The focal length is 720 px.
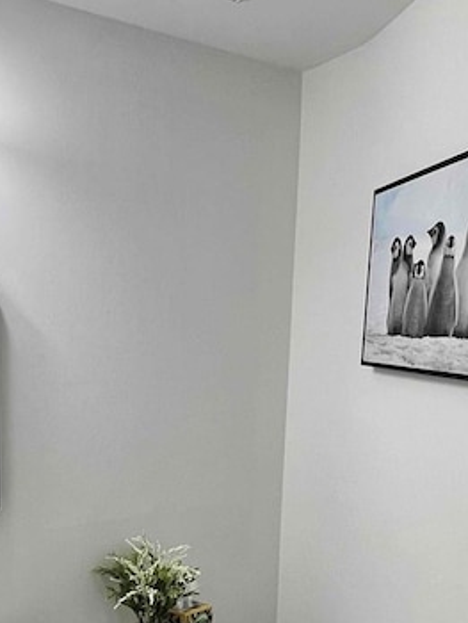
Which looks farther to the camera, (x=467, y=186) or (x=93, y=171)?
(x=93, y=171)

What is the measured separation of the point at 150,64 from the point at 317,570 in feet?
4.67

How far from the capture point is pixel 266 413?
2165 millimetres

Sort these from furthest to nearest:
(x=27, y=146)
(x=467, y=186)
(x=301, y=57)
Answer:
(x=301, y=57) → (x=27, y=146) → (x=467, y=186)

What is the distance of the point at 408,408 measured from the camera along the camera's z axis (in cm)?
167

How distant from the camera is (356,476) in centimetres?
185

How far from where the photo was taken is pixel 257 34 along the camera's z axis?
6.50 feet

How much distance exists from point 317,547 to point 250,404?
463 mm

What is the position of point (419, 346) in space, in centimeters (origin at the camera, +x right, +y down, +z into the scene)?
(40, 9, 161)

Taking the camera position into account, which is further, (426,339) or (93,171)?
(93,171)

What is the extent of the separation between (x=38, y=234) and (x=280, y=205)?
28.6 inches

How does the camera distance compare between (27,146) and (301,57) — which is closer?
(27,146)

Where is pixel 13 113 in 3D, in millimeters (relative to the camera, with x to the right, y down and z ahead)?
(-517, -439, 1781)

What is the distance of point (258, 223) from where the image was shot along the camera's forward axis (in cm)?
215

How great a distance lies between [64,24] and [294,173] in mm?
726

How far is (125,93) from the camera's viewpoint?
1.95 m

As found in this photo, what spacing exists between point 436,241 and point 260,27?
2.40 feet

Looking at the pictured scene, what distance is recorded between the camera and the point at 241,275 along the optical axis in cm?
212

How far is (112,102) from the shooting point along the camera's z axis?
6.32 ft

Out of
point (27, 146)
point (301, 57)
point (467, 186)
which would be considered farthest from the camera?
point (301, 57)

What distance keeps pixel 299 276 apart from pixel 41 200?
777mm

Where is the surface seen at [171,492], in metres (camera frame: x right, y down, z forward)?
(-0.18, 0.52, 1.98)

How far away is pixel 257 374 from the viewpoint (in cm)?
215
